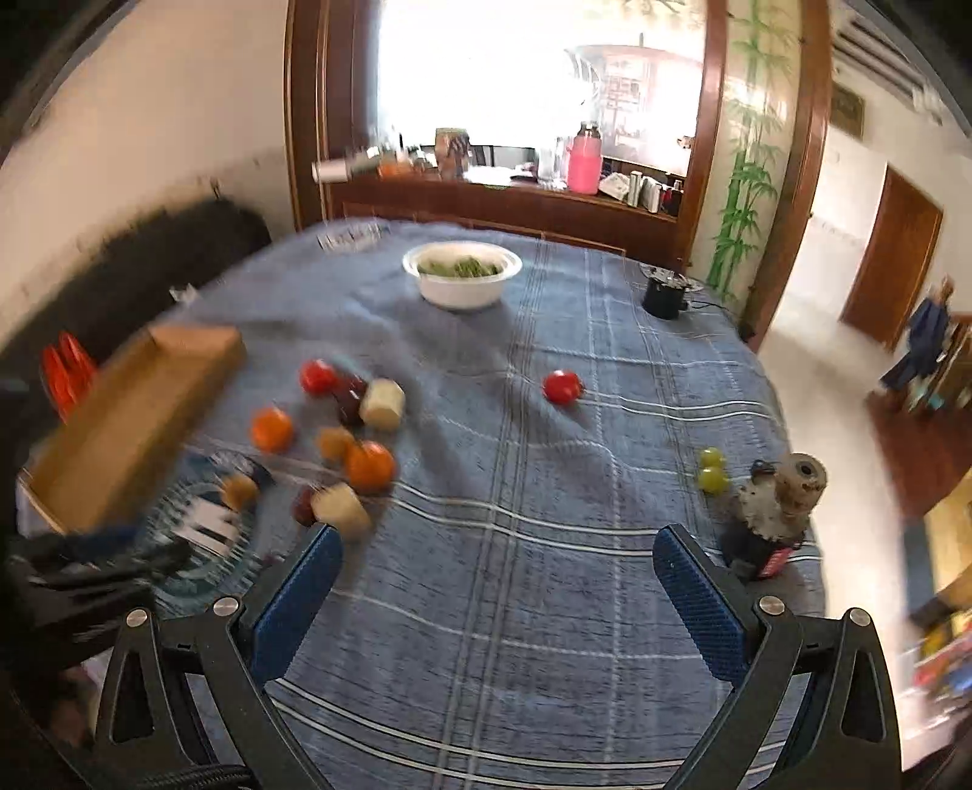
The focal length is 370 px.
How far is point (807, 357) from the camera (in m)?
1.720
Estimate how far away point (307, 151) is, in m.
1.125
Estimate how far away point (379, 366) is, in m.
0.358
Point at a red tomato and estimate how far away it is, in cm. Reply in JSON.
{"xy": [562, 388], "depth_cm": 32.6}
